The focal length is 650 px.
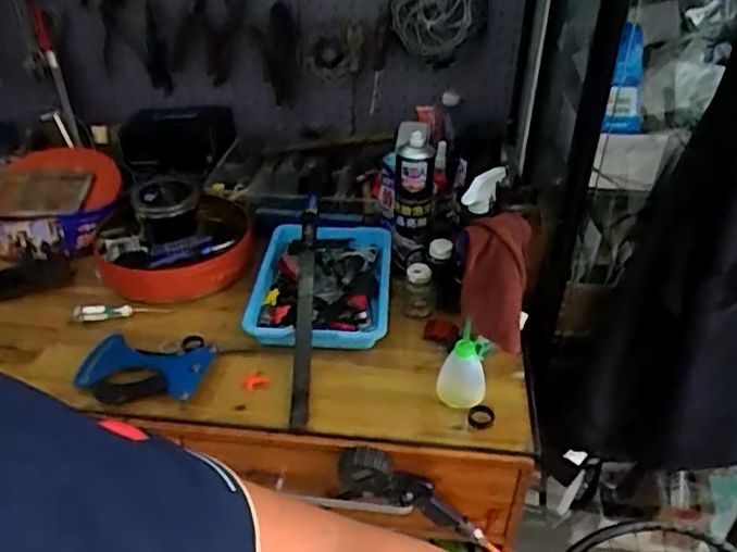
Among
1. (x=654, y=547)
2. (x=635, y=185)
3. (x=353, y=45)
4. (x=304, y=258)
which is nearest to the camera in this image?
(x=635, y=185)

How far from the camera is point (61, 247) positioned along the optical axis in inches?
46.83

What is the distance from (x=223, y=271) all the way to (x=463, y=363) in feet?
1.595

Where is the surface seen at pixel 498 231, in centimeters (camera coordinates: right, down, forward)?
(19.0, -6.4, 94.5)

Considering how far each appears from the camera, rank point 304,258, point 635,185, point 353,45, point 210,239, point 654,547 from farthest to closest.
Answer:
point 353,45
point 654,547
point 210,239
point 304,258
point 635,185

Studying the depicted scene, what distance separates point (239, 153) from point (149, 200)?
29.6 centimetres

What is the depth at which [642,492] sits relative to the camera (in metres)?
1.473

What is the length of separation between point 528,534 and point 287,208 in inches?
36.29

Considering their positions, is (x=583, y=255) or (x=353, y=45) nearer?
(x=583, y=255)

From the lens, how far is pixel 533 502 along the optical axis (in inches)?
58.08

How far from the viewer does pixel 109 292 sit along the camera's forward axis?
1.159 m

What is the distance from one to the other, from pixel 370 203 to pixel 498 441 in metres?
0.653

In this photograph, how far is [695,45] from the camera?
109.3cm

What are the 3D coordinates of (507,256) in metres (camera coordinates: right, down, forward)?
(0.202, -0.028, 0.943)

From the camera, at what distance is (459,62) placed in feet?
5.055

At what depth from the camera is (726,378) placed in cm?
110.9

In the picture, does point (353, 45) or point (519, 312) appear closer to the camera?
point (519, 312)

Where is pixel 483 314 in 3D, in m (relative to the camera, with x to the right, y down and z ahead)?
(0.178, 0.060, 1.002)

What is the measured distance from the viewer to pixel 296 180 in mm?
1574

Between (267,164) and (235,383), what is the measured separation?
668 mm

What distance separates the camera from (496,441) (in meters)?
0.899

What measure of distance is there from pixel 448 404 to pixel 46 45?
99.5cm

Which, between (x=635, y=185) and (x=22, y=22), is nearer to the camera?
(x=635, y=185)
